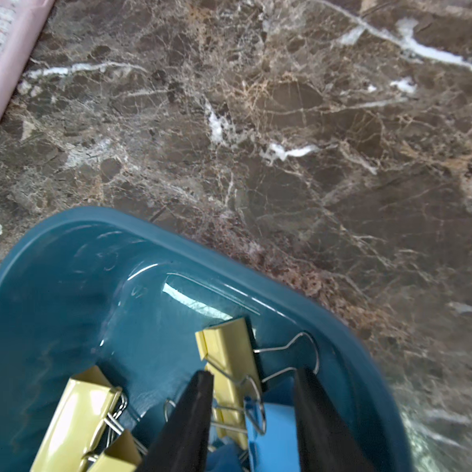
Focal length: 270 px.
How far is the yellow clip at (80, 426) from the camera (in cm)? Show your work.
Physical size ≈ 2.7 cm
Edges: (54, 414), (100, 436)
Size in the image = sqrt((100 - 54)^2 + (436 - 414)^2) = 51 px
Depth = focal length * physical size / size in the image = 270 * 2.7 / 51 = 14.3 cm
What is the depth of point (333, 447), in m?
0.062
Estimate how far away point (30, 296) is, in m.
0.120
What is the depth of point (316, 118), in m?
0.156
